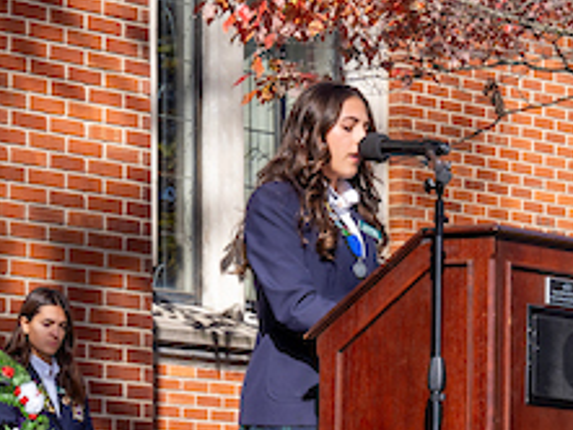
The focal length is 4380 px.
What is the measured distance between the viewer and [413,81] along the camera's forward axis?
23.5 m

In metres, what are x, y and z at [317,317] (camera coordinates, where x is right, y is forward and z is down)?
(0.08, 11.97, 0.28)

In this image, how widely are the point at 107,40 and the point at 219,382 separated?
250 centimetres

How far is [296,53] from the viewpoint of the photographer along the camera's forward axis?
78.4ft

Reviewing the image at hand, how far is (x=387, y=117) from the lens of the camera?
24.0 m

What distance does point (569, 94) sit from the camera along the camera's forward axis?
2552 cm

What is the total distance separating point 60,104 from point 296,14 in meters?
1.91

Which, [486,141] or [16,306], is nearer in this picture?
[16,306]

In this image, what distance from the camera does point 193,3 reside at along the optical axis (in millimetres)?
23069

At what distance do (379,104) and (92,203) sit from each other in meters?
4.54

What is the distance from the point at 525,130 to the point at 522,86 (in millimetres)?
300

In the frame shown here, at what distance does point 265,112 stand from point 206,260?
131 cm

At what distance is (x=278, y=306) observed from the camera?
12.1 meters

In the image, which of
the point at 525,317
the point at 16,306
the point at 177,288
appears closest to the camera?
the point at 525,317

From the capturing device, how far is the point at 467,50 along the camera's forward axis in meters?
22.3

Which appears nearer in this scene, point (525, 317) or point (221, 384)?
point (525, 317)

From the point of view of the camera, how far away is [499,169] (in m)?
24.8

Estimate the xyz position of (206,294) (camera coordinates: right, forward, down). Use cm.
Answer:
(-41, 2246, 41)

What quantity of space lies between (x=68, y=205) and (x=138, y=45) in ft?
3.73

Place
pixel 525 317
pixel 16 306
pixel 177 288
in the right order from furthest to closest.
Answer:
pixel 177 288
pixel 16 306
pixel 525 317

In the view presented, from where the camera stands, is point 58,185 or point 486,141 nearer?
point 58,185

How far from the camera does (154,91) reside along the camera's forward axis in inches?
809

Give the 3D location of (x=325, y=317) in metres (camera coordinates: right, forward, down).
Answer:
(0.10, 11.68, 0.27)
